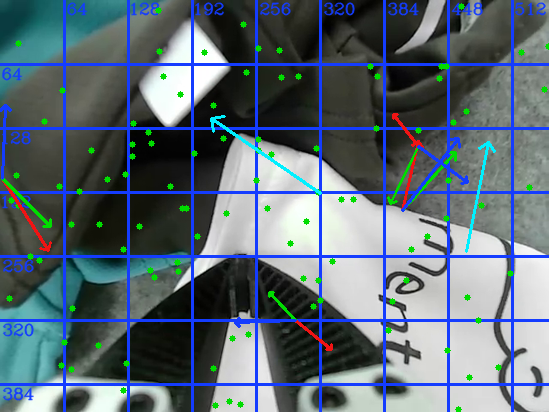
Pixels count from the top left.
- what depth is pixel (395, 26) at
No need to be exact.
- ~115 mm
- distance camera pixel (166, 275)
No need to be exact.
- ~141 mm
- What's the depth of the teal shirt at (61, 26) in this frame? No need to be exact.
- ~93 mm
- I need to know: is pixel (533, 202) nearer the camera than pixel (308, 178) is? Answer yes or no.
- no
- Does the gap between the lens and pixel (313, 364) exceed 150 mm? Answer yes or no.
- no
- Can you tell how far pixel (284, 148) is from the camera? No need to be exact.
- ~117 mm
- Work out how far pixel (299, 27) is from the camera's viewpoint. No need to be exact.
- ~93 mm
